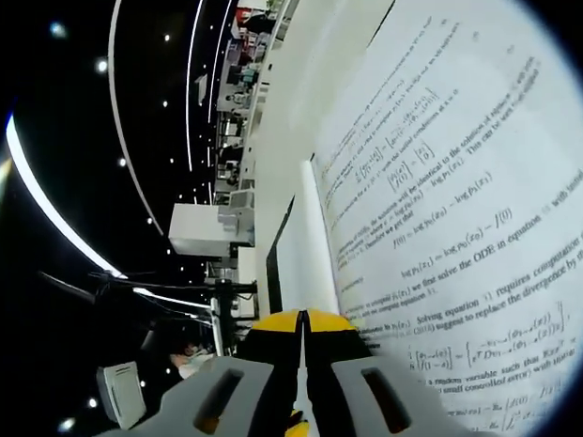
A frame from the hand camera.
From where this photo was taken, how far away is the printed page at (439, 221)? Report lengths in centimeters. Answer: 4.8 cm
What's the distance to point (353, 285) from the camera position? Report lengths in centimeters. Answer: 9.1 cm
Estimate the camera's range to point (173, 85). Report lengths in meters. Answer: 2.977 m
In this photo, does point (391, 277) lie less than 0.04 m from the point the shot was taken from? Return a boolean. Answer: False
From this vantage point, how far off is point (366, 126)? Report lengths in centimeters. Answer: 8.7 cm
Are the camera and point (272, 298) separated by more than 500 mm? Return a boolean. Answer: False
